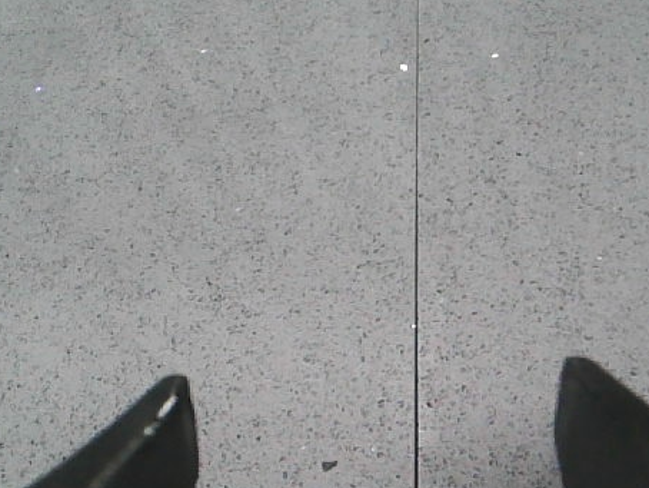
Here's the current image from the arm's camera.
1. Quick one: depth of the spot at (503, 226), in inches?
15.0 inches
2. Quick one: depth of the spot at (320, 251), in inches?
15.8 inches
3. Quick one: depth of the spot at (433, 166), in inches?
16.2 inches
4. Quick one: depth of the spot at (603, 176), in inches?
15.0 inches
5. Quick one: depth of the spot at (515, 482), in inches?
12.4 inches
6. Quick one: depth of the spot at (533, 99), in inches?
16.5 inches
